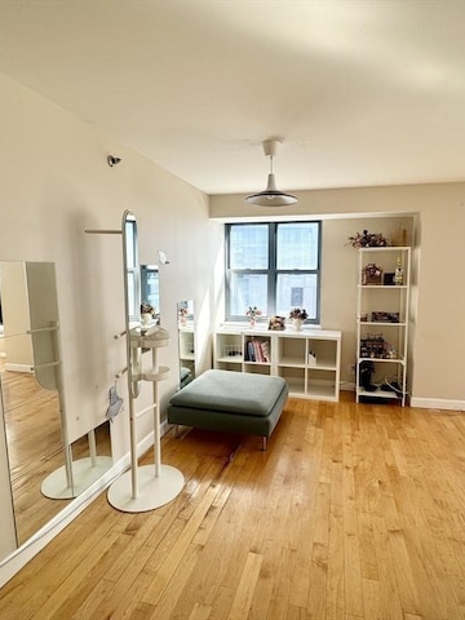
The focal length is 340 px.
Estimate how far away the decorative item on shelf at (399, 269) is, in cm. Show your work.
Endpoints: (400, 255), (398, 286)
Physical size ≈ 34.4 cm
Size in pixels = sqrt((400 - 398)^2 + (286 - 255)^2) = 31 px
Distance from the camera = focal length * physical size / size in pixels = 340 * 34.4 / 31 = 377.3 cm
